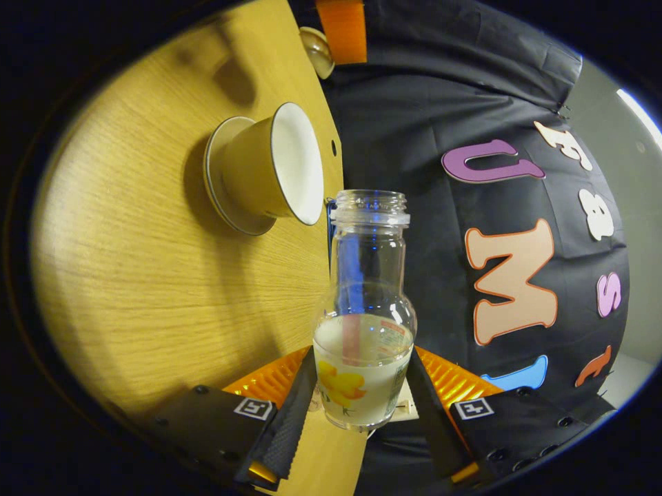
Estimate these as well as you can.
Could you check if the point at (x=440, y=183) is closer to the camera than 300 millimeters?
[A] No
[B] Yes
[A] No
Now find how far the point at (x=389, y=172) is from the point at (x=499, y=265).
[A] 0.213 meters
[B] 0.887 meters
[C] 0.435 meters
[C] 0.435 meters
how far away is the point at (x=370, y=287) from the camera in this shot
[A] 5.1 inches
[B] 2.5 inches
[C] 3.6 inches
[C] 3.6 inches
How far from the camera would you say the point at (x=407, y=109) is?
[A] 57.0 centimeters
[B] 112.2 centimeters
[A] 57.0 centimeters
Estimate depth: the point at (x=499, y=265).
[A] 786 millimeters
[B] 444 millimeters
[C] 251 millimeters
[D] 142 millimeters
[B] 444 millimeters
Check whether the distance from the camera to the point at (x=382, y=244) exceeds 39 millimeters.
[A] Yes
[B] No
[A] Yes
